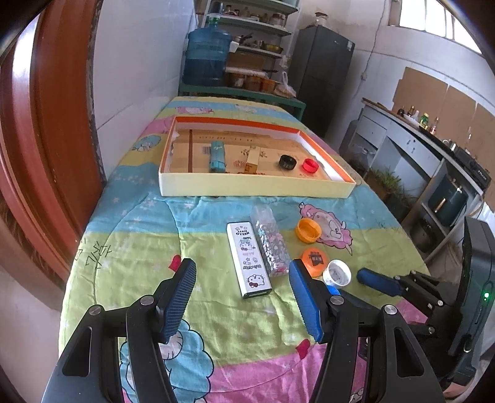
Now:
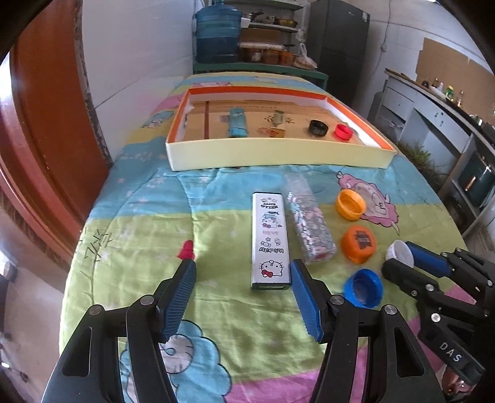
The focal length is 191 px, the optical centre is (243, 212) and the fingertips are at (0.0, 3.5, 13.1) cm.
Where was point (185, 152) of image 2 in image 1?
[175, 182]
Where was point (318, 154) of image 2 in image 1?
[284, 188]
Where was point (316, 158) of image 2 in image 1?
[282, 191]
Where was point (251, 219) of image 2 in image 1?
[227, 241]
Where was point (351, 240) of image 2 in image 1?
[306, 259]
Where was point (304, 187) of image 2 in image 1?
[269, 216]
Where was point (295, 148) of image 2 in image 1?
[264, 183]
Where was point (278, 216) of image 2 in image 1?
[251, 240]
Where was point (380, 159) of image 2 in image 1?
[341, 190]
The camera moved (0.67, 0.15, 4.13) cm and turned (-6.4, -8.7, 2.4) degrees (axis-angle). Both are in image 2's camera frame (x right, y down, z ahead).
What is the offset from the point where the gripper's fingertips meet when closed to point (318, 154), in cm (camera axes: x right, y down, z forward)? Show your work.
In image 1: (284, 188)
Lens distortion: small
With the camera's turn undone = (284, 188) rotated by (6.4, 8.7, -2.4) degrees = (315, 162)
Shift in y = 162 - 154 = 8 px, too small to triangulate
Depth by eye ≈ 19.6 cm
Right of the camera ≈ 8.3 cm
Down from the camera ≈ -6.5 cm
Offset = (right, down, depth) - fingertips = (8.3, -6.5, 19.6) - (0.0, 3.5, 13.1) = (8.3, -10.0, 6.5) cm
If I closed now, would that point be between the fingertips? no
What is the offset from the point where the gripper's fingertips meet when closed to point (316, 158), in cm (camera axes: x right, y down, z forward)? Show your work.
In image 1: (282, 191)
Lens distortion: small
With the camera's turn undone = (282, 191) rotated by (6.4, 8.7, -2.4) degrees = (313, 165)
Shift in y = 165 - 158 = 7 px, too small to triangulate
Depth by eye ≈ 20.1 cm
Right of the camera ≈ 8.2 cm
Down from the camera ≈ -6.1 cm
Offset = (right, down, depth) - fingertips = (8.2, -6.1, 20.1) - (0.0, 3.5, 13.1) = (8.2, -9.6, 7.0) cm
If I closed now, would that point be between the fingertips? no
